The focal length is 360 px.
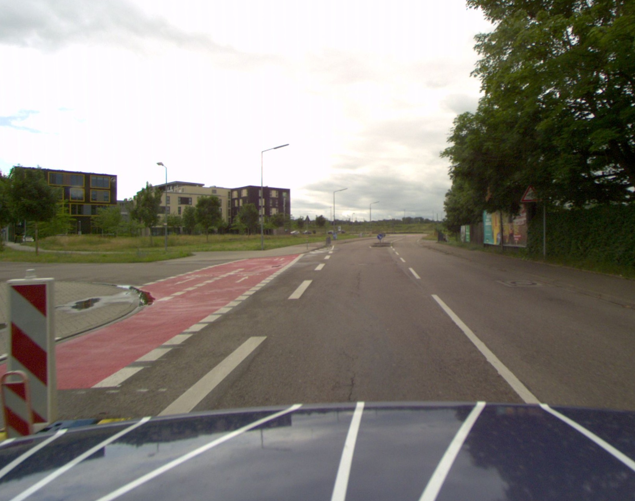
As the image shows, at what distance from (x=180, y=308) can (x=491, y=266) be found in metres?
12.1

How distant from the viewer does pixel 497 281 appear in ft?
36.0

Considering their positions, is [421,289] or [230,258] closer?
[421,289]

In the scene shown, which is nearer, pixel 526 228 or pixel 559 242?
pixel 559 242

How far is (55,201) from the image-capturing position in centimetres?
2725

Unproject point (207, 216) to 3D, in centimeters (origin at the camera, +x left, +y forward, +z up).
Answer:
(1484, 5182, 490)

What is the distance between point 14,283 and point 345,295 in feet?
44.0

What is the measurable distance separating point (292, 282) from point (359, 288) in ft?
9.39

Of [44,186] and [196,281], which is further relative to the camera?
[44,186]

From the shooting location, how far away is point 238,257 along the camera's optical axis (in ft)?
83.3

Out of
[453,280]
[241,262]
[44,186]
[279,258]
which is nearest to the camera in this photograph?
[453,280]

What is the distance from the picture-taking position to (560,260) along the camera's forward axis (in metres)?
12.8

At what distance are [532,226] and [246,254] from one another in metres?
19.0

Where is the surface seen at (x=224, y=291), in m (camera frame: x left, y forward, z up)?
(2.65, 11.20, -1.18)

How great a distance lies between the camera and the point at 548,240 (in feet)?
46.8

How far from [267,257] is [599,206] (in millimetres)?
18716

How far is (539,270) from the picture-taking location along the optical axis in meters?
12.6

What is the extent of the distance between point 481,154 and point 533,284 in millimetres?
7261

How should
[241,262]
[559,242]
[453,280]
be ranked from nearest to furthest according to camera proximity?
[453,280] < [559,242] < [241,262]

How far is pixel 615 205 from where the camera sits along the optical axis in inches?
476

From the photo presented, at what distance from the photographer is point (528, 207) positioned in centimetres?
1636

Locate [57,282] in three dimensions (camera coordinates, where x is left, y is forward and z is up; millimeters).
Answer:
(9651, 14987, -1133)

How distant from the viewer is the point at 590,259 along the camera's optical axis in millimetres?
11436
